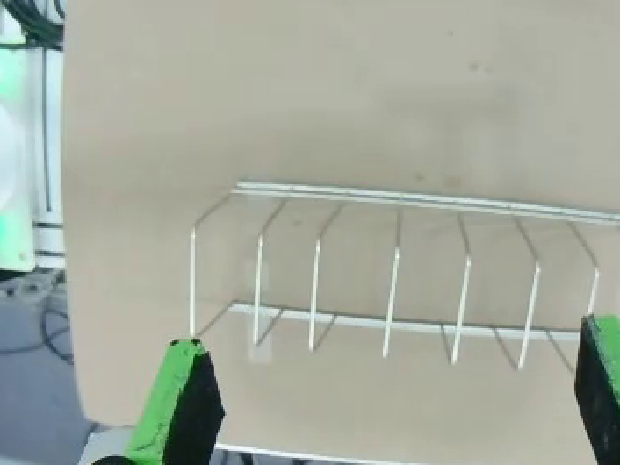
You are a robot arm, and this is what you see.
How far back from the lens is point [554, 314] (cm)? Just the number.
41.9
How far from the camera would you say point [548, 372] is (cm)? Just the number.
42.9
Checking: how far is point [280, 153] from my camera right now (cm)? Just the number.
43.0
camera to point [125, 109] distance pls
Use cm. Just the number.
44.2
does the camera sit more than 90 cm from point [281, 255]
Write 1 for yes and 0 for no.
0
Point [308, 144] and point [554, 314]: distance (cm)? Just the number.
20.7
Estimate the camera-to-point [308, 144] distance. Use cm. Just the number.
42.5
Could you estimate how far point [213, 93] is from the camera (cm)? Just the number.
42.9
